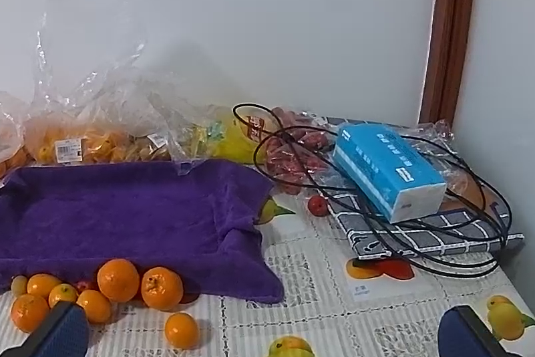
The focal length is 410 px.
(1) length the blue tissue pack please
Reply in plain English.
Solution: The longest side of the blue tissue pack is approximately 176 millimeters.
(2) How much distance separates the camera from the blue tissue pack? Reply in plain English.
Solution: As far as I can tell, the blue tissue pack is 481 millimeters from the camera.
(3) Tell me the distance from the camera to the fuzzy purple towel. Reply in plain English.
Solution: The distance between the lens and the fuzzy purple towel is 506 millimeters.
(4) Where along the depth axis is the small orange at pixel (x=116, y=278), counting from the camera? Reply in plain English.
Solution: Along the camera's viewing axis, the small orange at pixel (x=116, y=278) is 374 millimeters out.
